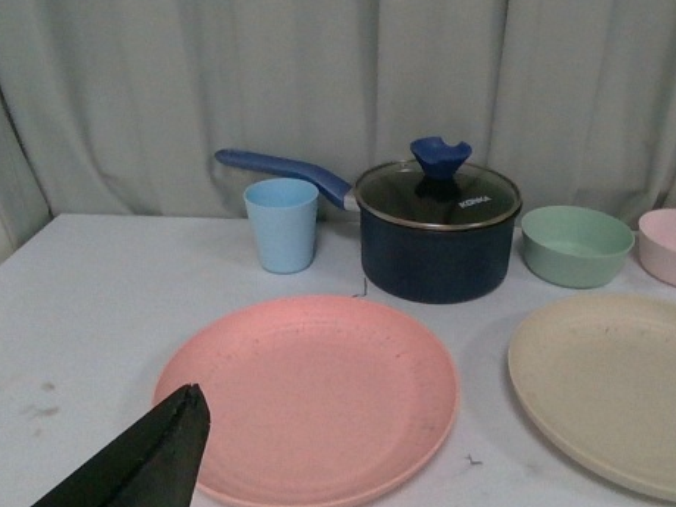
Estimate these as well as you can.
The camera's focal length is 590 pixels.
Operator: the point at <162, 266> further than 1.2 m from cam
Robot: no
Operator: Could you tell me how far apart the pink plate seen at <306, 398> and the beige plate seen at <662, 384> really are?
Robot: 0.288 m
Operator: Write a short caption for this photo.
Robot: Colorful plates, bowls, a cup and a lidded saucepan are set out on a white table in front of a pale curtain.
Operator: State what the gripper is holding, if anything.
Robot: The gripper doesn't appear to be holding anything.
Operator: Tell me: the beige plate seen at <662, 384> or the point at <450, 55>, which is nearer the camera?
Robot: the beige plate seen at <662, 384>
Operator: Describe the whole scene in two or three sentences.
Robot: A white tabletop with a few dark marks holds a pink plate and a beige plate in front. Behind them are a light blue cup, a dark blue saucepan with a glass lid, a green bowl and a pink bowl. Pale grey curtains hang in the background, and a dark gripper finger reaches in from the bottom left.
